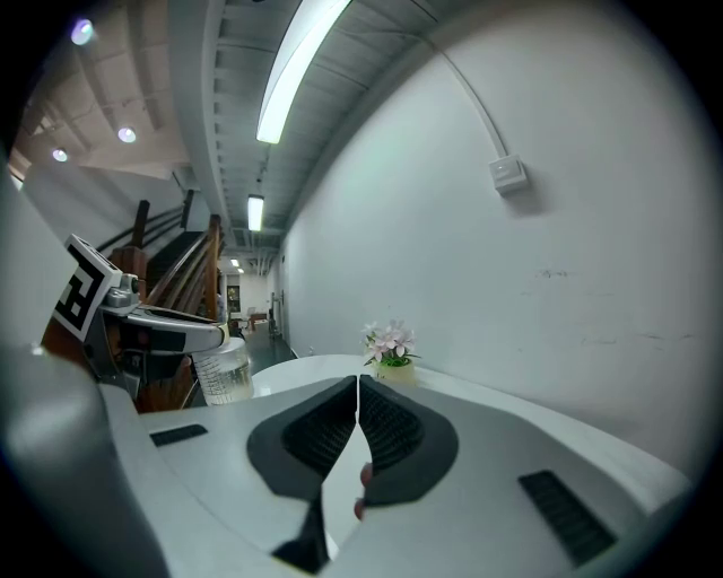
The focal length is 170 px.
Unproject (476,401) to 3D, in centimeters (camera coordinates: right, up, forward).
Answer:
(28.4, -27.4, 33.6)

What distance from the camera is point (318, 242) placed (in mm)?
1494

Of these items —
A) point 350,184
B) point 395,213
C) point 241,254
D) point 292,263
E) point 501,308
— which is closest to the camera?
point 501,308

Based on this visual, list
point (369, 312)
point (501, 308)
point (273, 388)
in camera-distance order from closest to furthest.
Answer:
point (501, 308)
point (273, 388)
point (369, 312)

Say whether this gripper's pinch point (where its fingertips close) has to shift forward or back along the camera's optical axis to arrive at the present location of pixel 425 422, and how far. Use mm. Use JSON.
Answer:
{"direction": "back", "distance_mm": 49}

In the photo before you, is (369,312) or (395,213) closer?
(395,213)

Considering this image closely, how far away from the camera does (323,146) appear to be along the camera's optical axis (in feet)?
4.621

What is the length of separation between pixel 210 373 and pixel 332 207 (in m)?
1.321

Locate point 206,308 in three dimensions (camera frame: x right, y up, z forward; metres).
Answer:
(-2.302, -0.254, 1.998)

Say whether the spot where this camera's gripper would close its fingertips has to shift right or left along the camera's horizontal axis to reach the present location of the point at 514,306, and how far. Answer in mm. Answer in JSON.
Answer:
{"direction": "right", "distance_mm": 383}

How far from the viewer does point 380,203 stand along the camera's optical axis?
76.6 cm

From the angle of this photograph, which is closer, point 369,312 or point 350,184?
point 369,312

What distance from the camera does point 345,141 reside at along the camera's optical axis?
1079mm

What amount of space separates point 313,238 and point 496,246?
1.543 metres

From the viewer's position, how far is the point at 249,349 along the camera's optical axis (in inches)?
114.41

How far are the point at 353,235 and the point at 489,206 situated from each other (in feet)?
2.408

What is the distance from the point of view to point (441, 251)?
0.517m

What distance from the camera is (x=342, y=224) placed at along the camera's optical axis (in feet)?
3.553

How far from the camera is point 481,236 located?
40.5 cm

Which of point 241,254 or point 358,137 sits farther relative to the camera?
point 241,254

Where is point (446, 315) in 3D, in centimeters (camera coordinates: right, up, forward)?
(26.7, -7.6, 50.5)

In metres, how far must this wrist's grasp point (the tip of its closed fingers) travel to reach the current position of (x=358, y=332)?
0.855

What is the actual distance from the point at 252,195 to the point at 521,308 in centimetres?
251.6

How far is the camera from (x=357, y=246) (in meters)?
0.937

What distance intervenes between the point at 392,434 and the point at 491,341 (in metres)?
0.460

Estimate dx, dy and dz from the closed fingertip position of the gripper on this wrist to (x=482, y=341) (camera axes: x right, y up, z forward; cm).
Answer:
(34.0, -8.5, 29.9)

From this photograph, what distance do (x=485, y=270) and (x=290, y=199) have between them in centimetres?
279.7
